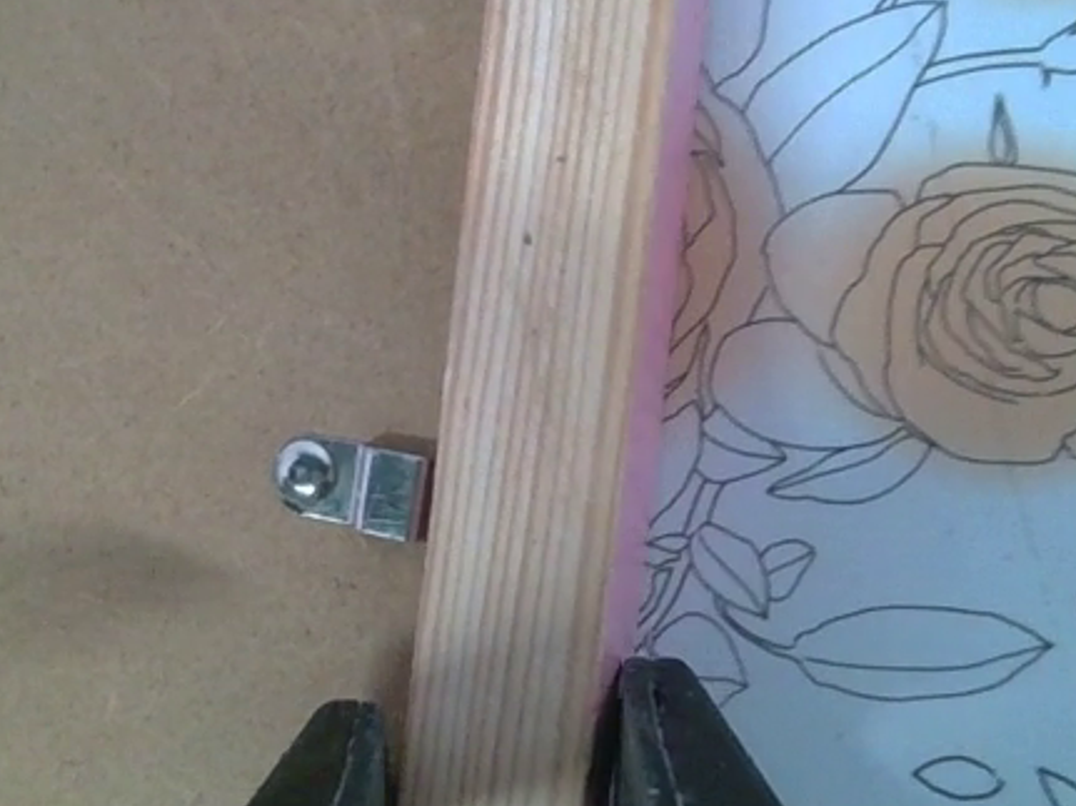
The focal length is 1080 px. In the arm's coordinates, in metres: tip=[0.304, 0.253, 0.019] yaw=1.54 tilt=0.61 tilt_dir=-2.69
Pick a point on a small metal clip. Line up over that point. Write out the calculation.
Small metal clip: pixel (358, 480)
Where the gripper would land: (455, 760)
Offset right in the picture ≈ -0.009 m
Offset up in the picture ≈ 0.025 m
Picture right, in the arm's axes = (cos(yaw), sin(yaw)) = (cos(1.54), sin(1.54)) = (0.031, 1.000)
Picture up, in the arm's axes = (-sin(yaw), cos(yaw)) = (-1.000, 0.031)
Move = offset right × picture right + offset up × picture up = -0.009 × (0.031, 1.000) + 0.025 × (-1.000, 0.031) = (-0.025, -0.008) m
New position = tip + move = (0.304, 0.253) + (-0.025, -0.008) = (0.279, 0.245) m
Distance to move = √((-0.025)² + (-0.008)²) = 0.026 m
Lined up already (within 0.02 m)? 0.026 ≥ 0.02, so no
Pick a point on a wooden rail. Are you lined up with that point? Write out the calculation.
Wooden rail: pixel (567, 270)
Where the gripper would land: (455, 760)
Offset right in the picture ≈ 0.013 m
Offset up in the picture ≈ 0.041 m
Picture right, in the arm's axes = (cos(yaw), sin(yaw)) = (cos(1.54), sin(1.54)) = (0.031, 1.000)
Picture up, in the arm's axes = (-sin(yaw), cos(yaw)) = (-1.000, 0.031)
Move = offset right × picture right + offset up × picture up = 0.013 × (0.031, 1.000) + 0.041 × (-1.000, 0.031) = (-0.041, 0.014) m
New position = tip + move = (0.304, 0.253) + (-0.041, 0.014) = (0.263, 0.267) m
Distance to move = √((-0.041)² + 0.014²) = 0.043 m
Lined up (within 0.02 m)? 0.043 ≥ 0.02, so no
